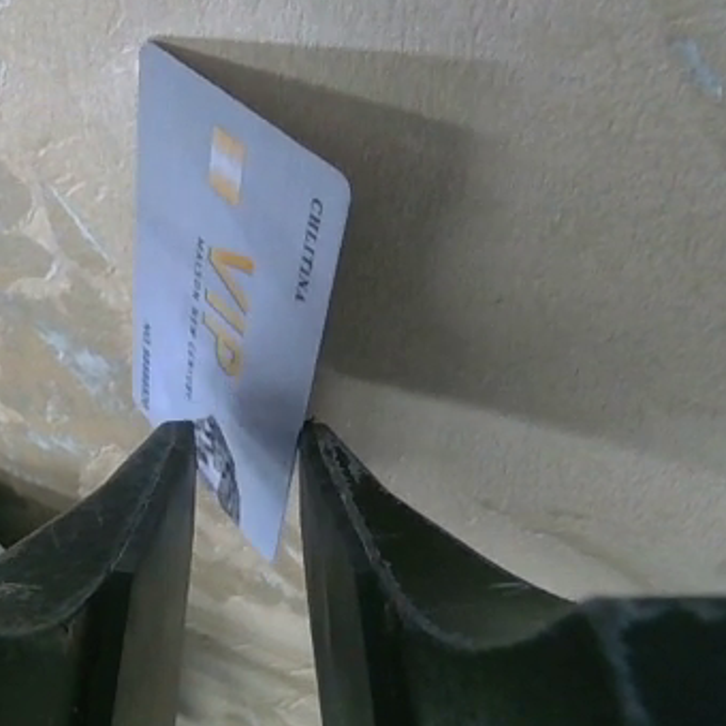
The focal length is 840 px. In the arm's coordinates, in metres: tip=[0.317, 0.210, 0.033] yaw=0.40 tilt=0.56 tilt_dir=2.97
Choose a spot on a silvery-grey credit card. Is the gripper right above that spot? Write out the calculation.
Silvery-grey credit card: pixel (235, 325)
Spot straight below the gripper: (260, 418)
Offset right in the picture ≈ -0.006 m
Offset up in the picture ≈ 0.018 m
Picture right, in the arm's axes = (cos(yaw), sin(yaw)) = (cos(0.40), sin(0.40)) = (0.921, 0.389)
Picture up, in the arm's axes = (-sin(yaw), cos(yaw)) = (-0.389, 0.921)
Move = offset right · picture right + offset up · picture up = -0.006 · (0.921, 0.389) + 0.018 · (-0.389, 0.921) = (-0.013, 0.014) m
Target = tip + move = (0.317, 0.210) + (-0.013, 0.014) = (0.304, 0.224) m
Length of the move = √((-0.013)² + 0.014²) = 0.019 m
Lined up (within 0.02 m)? 0.019 < 0.02, so yes
